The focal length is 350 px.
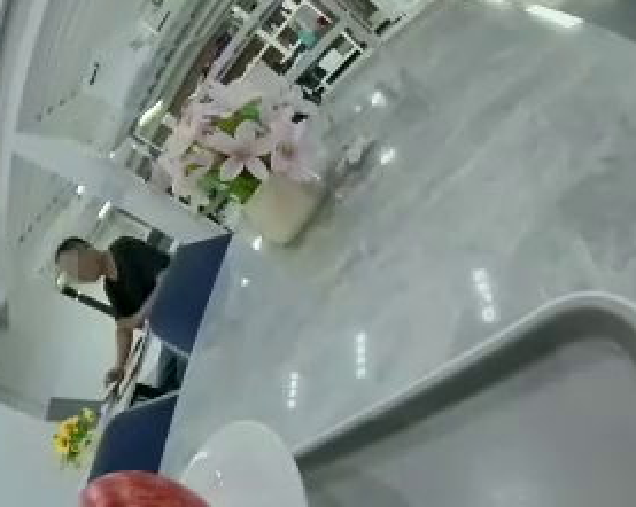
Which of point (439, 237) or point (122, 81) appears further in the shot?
point (122, 81)

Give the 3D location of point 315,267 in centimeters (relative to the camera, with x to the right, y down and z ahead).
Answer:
(-0.2, 1.4, 36.3)

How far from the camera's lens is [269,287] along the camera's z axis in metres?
0.43

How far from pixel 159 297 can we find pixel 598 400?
32.34 inches

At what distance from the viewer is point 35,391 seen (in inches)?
139.55

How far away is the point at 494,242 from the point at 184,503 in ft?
0.69

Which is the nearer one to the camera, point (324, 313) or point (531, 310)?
point (531, 310)

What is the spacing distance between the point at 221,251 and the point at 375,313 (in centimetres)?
67.8

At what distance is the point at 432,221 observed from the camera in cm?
25.6

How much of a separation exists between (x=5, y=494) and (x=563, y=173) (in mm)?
2941

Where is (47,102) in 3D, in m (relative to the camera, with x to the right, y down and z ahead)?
(-2.564, -1.703, 3.023)

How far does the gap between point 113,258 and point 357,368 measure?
5.731 ft

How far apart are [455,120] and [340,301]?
19.6 cm

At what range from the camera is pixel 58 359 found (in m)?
4.08

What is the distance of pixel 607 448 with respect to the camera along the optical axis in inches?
3.22

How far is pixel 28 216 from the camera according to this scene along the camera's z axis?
139.74 inches

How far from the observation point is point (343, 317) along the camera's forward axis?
0.27m

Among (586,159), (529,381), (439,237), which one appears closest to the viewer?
(529,381)

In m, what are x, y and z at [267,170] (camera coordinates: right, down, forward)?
(-0.054, -0.091, 0.394)

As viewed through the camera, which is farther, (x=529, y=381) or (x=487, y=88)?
(x=487, y=88)

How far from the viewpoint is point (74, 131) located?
3831 millimetres

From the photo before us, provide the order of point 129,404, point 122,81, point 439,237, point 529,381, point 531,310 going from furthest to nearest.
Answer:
1. point 122,81
2. point 129,404
3. point 439,237
4. point 531,310
5. point 529,381

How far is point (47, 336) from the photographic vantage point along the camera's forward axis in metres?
4.20
